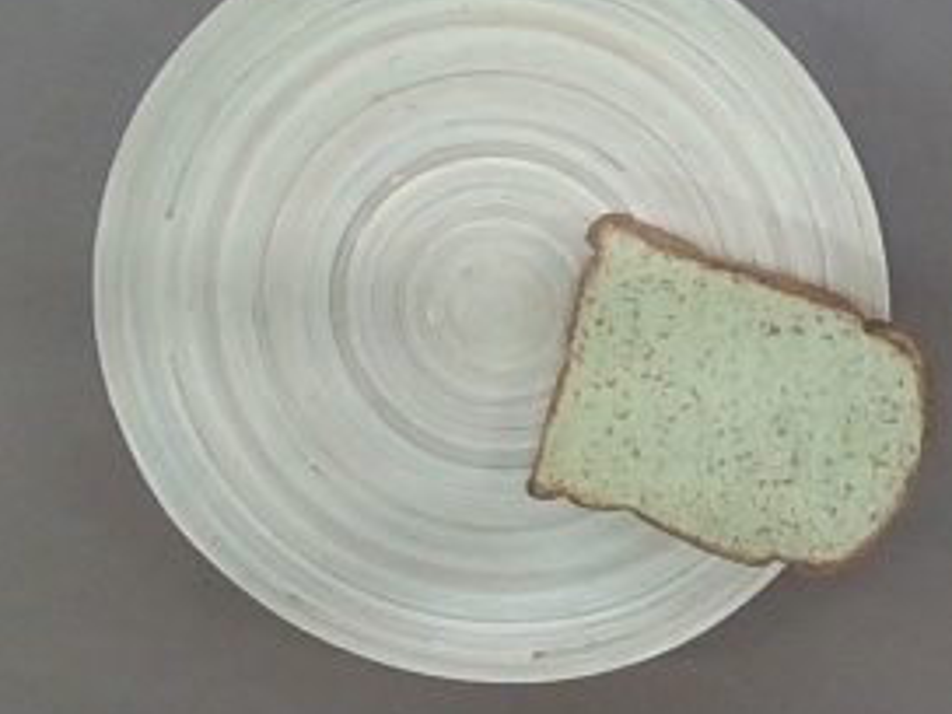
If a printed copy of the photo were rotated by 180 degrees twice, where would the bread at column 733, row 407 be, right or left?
right
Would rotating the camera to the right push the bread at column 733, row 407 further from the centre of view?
no
